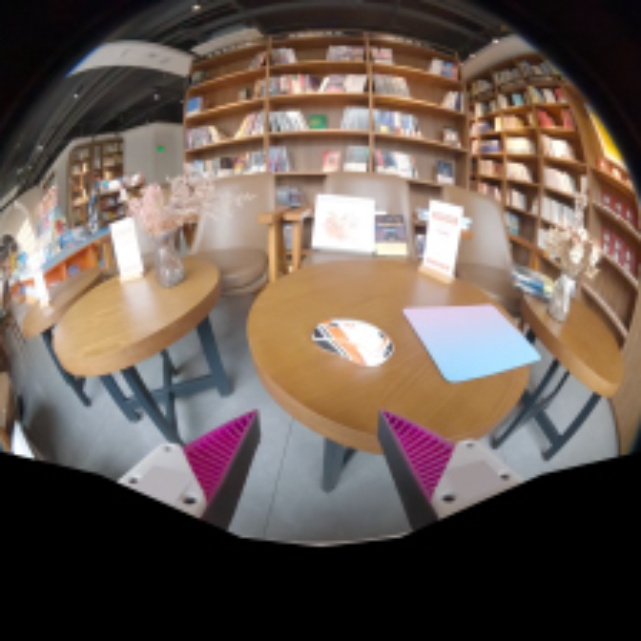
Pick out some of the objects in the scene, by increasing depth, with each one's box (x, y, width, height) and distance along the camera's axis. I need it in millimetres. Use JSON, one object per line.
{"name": "round patterned coaster", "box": [312, 318, 83, 48], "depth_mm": 356}
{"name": "pink blue mouse pad", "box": [403, 303, 138, 80], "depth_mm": 399}
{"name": "glass vase", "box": [155, 229, 28, 60], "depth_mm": 545}
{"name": "white sign stand", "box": [421, 200, 43, 83], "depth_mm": 565}
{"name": "white sign stand", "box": [109, 217, 34, 63], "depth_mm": 578}
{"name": "dark book", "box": [375, 215, 34, 40], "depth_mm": 1090}
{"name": "beige chair", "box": [283, 172, 132, 100], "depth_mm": 1121}
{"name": "beige chair", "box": [441, 186, 80, 132], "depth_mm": 1122}
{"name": "beige chair", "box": [192, 175, 88, 120], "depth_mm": 1209}
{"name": "dark book", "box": [435, 160, 20, 23], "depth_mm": 1698}

